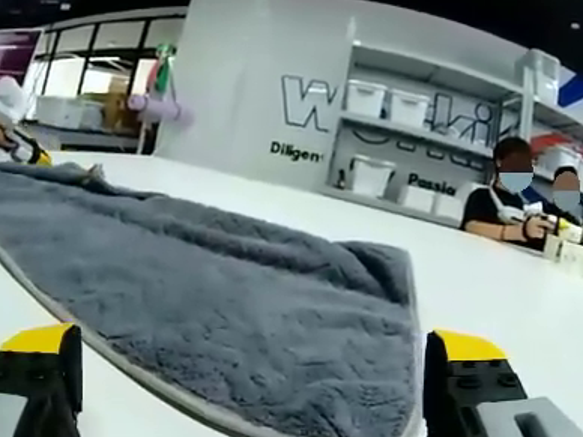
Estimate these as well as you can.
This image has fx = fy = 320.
Q: Give the depth of the grey towel at 199,295 relative to the camera. Give it in centimeters.
A: 22 cm
Q: Estimate, in the real 3D scene, the distance from the grey towel at 199,295 to the point at 373,3. Give it in centimeters.
A: 327 cm
Q: What is the distance between the camera and the point at 358,51 in centimeters?
A: 219 cm
Q: depth of the point at 132,123
Give it in centimeters.
A: 273 cm
